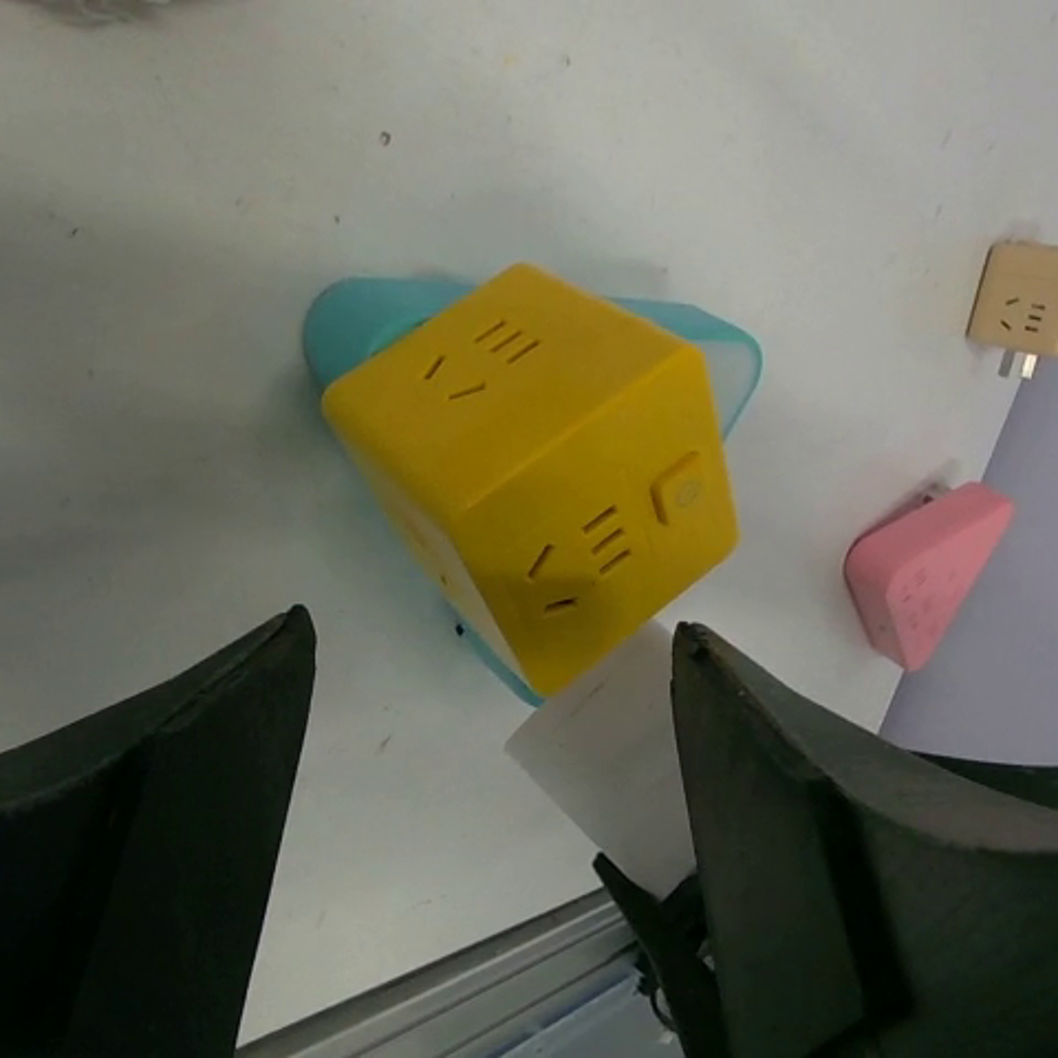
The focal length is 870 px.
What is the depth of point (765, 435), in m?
0.389
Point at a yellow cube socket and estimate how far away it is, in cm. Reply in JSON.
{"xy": [532, 435], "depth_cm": 15.2}
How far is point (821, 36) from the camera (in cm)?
31.3
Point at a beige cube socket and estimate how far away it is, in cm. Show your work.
Pixel: (1041, 298)
Edges: (1025, 352), (1056, 247)
Span in the image = sqrt((1056 - 1025)^2 + (352 - 247)^2) = 109 px
Real span: about 5.9 cm
Distance = focal length * real span / span in the image = 870 * 5.9 / 109 = 47.1 cm
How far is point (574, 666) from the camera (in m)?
0.183
